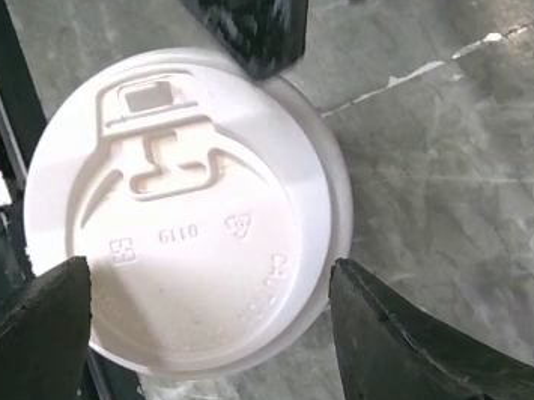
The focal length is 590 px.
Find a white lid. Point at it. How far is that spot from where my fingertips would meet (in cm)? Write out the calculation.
Where the fingertips would meet: pixel (209, 271), depth ≈ 14.9 cm
White lid: pixel (197, 185), depth ≈ 14.5 cm
Forward = object depth − fingertip depth = 14.5 − 14.9 = -0.4 cm
Right of the fingertips ≈ -0.3 cm
Down from the fingertips ≈ -2.1 cm
Total distance = √(forward² + right² + down²) = √((-0.4)² + (-0.3)² + (-2.1)²) = 2.2 cm
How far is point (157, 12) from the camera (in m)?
0.284
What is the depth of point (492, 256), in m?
0.235
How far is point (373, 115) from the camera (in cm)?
24.8
